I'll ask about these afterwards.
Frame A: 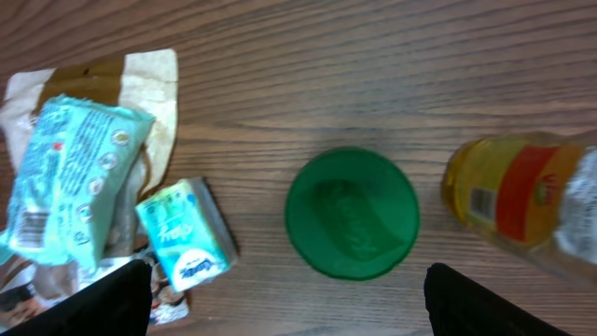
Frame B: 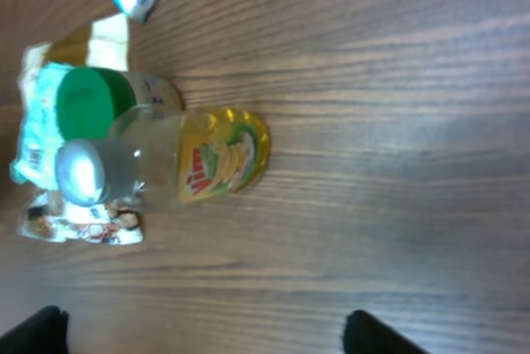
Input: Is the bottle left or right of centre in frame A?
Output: right
